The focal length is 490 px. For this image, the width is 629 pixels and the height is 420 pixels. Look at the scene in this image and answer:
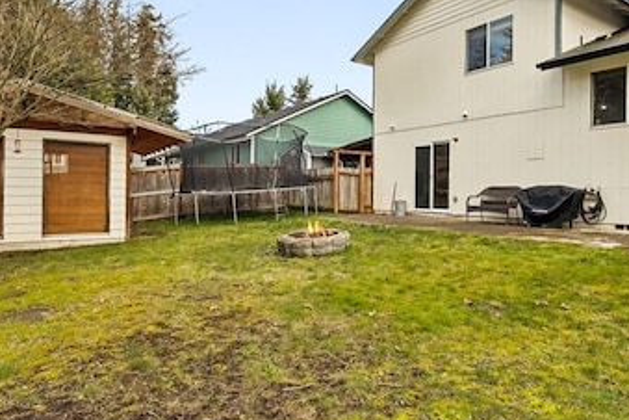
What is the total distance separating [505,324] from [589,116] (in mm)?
6715

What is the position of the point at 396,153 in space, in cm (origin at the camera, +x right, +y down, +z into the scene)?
(232, -160, 1333)

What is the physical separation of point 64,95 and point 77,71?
46 centimetres

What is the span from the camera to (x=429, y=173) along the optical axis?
12.3 metres

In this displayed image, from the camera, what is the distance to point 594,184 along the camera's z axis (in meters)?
8.62

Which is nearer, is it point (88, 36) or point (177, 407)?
point (177, 407)

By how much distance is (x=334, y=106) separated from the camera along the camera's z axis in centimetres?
2023

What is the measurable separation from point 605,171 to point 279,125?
10903 mm

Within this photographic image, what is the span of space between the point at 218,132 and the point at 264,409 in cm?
1889

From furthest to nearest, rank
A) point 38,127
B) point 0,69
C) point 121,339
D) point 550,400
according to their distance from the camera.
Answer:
point 38,127 > point 0,69 > point 121,339 > point 550,400

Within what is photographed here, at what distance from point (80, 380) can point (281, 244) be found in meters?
3.95

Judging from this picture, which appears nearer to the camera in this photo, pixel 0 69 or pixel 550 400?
pixel 550 400

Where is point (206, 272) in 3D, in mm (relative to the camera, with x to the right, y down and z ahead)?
(-1256, 726, 6002)

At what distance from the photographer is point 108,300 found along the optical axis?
4.84 meters

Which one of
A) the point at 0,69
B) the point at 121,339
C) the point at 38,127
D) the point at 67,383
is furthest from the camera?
the point at 38,127

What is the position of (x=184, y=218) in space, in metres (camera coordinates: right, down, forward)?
(-3.48, 0.19, 13.71)

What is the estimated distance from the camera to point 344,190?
14.3 meters

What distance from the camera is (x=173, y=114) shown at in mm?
26301

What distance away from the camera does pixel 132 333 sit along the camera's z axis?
383 cm

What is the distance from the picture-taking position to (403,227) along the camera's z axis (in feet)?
30.5

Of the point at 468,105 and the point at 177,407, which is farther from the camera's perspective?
the point at 468,105

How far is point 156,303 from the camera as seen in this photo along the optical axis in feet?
15.2

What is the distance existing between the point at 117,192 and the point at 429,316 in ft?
23.9
